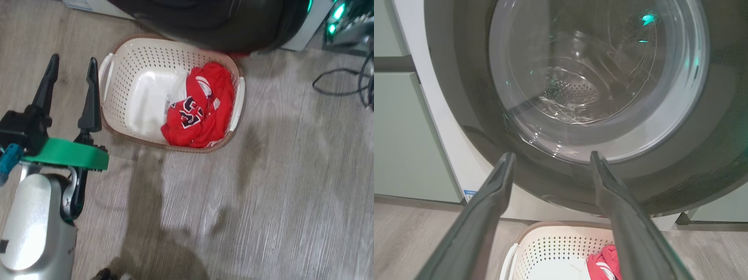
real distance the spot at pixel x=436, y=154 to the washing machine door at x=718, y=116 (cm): 58
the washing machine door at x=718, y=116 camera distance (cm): 29
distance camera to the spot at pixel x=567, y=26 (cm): 31
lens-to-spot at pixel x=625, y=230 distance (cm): 7
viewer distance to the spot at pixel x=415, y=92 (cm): 37
